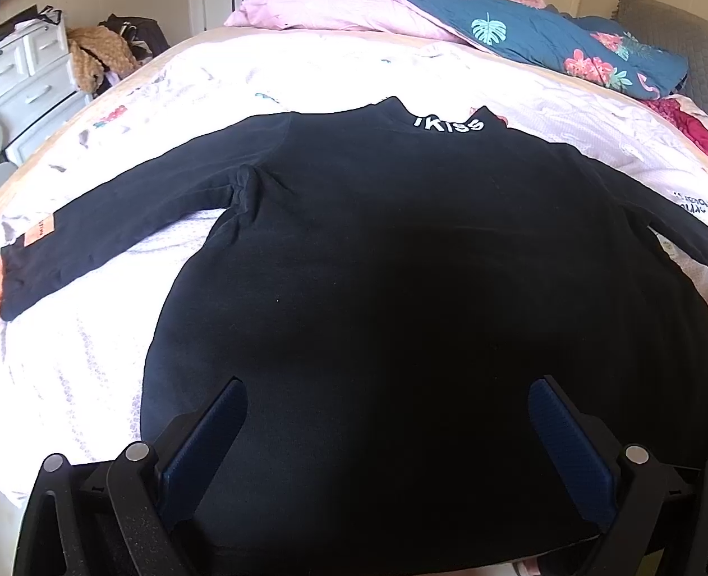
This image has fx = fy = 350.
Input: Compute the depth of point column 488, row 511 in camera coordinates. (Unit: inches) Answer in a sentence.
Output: The depth of point column 488, row 511 is 5.1 inches.
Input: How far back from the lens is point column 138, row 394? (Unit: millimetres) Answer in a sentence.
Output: Seen from the camera, point column 138, row 394 lies at a depth of 164 millimetres.
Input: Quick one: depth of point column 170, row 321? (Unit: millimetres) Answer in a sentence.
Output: From where the picture was taken, point column 170, row 321 is about 174 millimetres away.
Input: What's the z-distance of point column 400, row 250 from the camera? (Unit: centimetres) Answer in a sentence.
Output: The distance between the lens and point column 400, row 250 is 23.0 centimetres.
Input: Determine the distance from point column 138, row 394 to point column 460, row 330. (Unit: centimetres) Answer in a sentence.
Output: As the crow flies, point column 138, row 394 to point column 460, row 330 is 19.0 centimetres.
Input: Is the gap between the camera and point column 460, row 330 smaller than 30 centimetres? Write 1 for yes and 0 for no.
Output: 1
